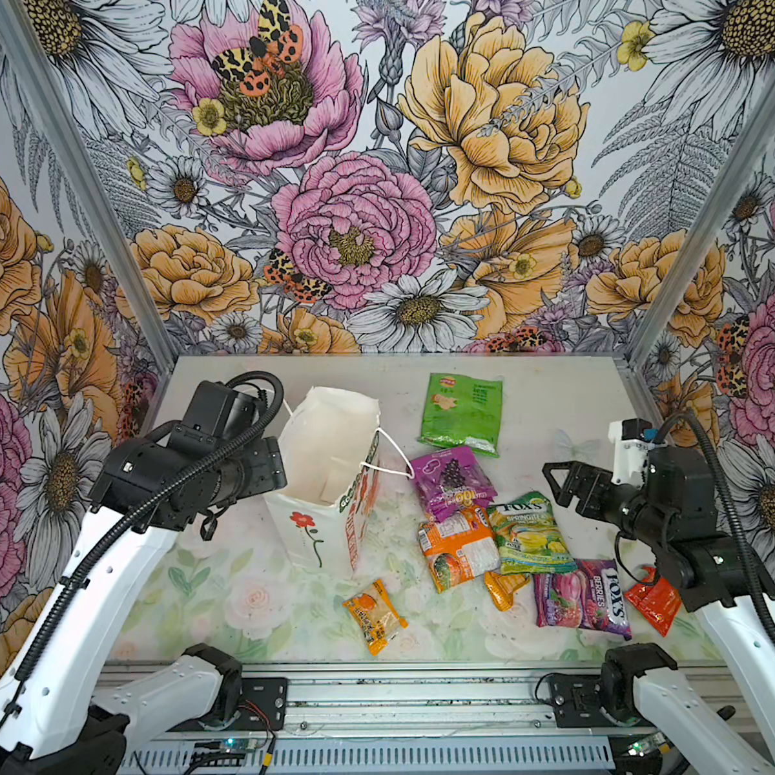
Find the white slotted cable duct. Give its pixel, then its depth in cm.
(571, 757), 71.9 cm
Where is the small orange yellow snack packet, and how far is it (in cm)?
(372, 611), 82.6 cm
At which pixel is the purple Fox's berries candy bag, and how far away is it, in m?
(591, 595), 0.830 m
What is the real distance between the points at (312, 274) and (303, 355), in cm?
24.8
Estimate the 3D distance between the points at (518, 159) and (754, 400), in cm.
61.6
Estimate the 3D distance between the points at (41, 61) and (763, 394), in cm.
131.6
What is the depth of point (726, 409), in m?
0.96
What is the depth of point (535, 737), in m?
0.73
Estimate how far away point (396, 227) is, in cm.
100.1
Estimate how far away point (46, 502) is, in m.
0.82
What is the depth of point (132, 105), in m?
0.82
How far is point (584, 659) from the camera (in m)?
0.81
